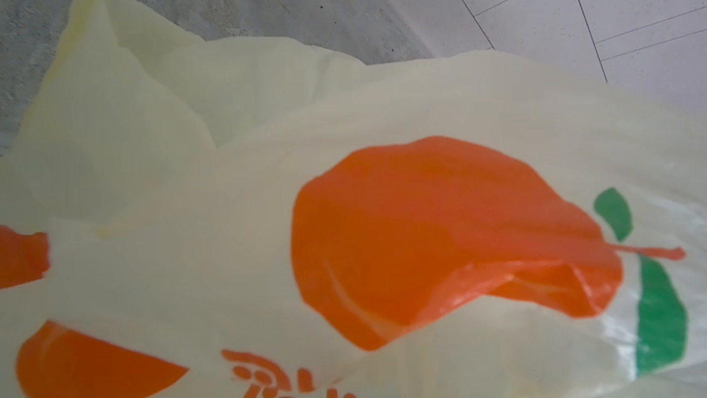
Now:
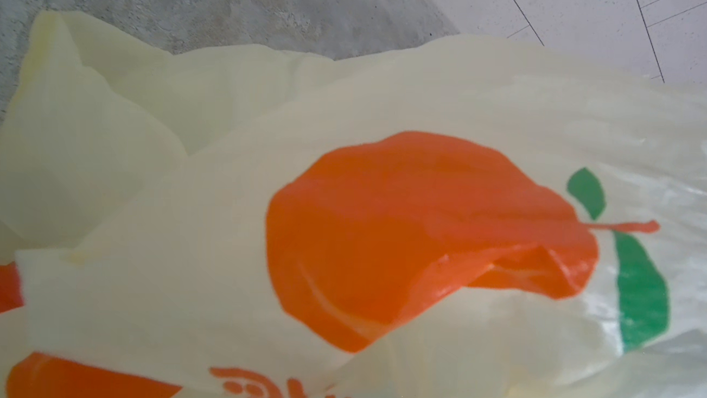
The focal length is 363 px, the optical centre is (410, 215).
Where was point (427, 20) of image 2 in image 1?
[390, 36]
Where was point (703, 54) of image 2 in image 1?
[651, 90]
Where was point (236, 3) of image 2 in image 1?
[184, 19]
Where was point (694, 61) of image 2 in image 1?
[643, 95]
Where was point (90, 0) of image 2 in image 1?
[26, 16]
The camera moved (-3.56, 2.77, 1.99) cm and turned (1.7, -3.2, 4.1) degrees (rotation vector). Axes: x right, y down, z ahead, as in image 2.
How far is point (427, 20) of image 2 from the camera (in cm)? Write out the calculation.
Match in image 1: (390, 36)
Lens distortion: small, but non-square pixels can throw off triangulation
Depth by eye: about 45.3 cm
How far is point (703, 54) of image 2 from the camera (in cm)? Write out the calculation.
Match in image 1: (651, 90)
Lens distortion: small, but non-square pixels can throw off triangulation
Depth by eye: about 54.5 cm
